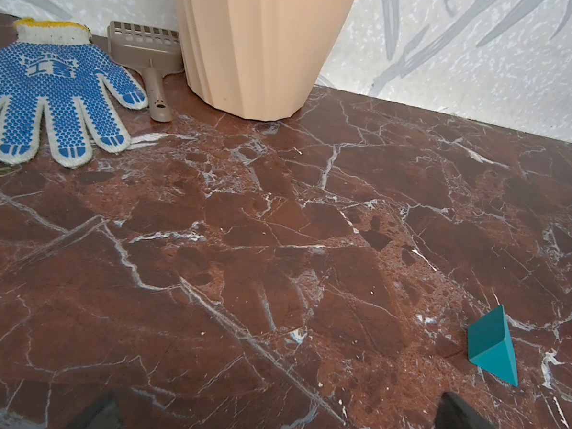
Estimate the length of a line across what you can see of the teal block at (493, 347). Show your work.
Real size ≈ 3.2 cm
Endpoints: (468, 353), (512, 344)
Size in pixels = √((512 - 468)² + (353 - 344)²) = 45 px
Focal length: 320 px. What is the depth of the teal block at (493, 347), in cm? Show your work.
Depth = focal length × real size / size in pixels = 320 × 3.2 / 45 = 22.8 cm
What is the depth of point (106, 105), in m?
0.319
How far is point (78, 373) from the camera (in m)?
0.182
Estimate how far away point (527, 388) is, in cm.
25.0
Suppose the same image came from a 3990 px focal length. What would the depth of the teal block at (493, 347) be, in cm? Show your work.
Depth = focal length × real size / size in pixels = 3990 × 3.2 / 45 = 283.7 cm
